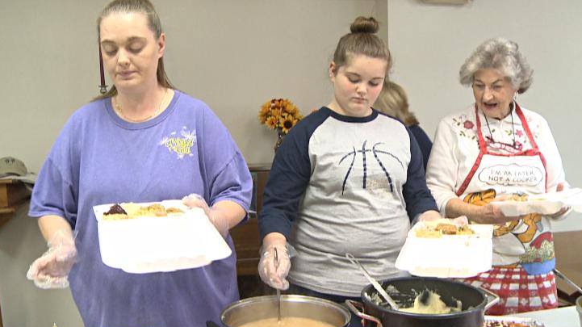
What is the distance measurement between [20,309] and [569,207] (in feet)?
11.7

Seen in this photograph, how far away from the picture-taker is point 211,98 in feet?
12.4

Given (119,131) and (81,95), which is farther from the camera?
(81,95)

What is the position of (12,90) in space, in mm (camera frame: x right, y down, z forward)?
(-1952, -515, 3540)

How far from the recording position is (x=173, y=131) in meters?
1.43

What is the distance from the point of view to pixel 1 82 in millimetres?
3524

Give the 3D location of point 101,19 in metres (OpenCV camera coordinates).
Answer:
(-0.51, -0.39, 1.37)

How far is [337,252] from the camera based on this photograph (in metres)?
1.64

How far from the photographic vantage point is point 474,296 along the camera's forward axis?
3.88ft

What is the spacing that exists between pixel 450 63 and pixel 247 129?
1.56m

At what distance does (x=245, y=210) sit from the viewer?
1464 mm

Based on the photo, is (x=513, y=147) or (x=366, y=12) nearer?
(x=513, y=147)

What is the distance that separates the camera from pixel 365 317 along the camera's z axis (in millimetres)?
1054

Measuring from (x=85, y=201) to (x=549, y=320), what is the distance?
1.39 m

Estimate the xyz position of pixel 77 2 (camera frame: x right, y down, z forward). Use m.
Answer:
(-1.50, -1.13, 3.57)

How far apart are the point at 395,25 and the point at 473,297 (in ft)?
8.93

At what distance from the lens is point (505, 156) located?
1.92 metres

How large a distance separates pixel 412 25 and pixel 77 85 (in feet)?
7.93

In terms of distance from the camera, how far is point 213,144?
1457mm

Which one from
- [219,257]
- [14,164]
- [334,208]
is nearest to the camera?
[219,257]

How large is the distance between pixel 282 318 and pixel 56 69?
9.96 ft

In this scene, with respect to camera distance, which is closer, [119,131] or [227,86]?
[119,131]

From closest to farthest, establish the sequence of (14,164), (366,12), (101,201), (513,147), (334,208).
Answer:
(101,201), (334,208), (513,147), (14,164), (366,12)
